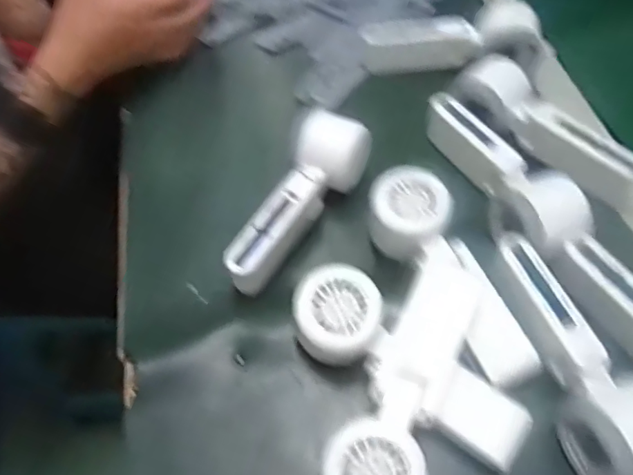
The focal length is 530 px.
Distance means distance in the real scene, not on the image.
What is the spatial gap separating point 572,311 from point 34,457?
3.236ft

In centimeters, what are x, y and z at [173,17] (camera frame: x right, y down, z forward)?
(-13.7, -21.2, 50.7)

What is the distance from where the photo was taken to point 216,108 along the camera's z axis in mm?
512

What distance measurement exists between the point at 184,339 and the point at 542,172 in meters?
0.300

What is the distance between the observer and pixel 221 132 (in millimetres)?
496

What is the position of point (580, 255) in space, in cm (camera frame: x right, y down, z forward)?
(18.1, 1.2, 36.2)

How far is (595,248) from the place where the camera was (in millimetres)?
365

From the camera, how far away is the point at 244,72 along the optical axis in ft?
1.790

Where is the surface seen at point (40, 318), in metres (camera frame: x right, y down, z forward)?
(-0.518, 0.152, 0.989)

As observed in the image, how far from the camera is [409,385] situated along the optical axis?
1.026 ft

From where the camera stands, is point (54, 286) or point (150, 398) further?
point (54, 286)

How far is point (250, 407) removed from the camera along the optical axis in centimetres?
37.1

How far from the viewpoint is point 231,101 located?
51.7 centimetres

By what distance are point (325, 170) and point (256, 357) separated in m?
0.157

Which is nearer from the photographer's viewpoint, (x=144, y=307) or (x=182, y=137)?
(x=144, y=307)

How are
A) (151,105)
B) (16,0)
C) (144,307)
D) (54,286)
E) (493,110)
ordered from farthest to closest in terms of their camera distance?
1. (54,286)
2. (16,0)
3. (151,105)
4. (493,110)
5. (144,307)

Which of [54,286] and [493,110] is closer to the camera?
[493,110]

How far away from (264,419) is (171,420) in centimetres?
6.4

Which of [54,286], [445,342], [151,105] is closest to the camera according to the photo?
[445,342]

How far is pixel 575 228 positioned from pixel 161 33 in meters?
0.407

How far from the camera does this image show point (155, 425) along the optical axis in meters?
0.359

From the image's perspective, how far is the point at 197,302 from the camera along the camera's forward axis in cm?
40.5

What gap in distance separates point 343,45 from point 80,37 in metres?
0.259
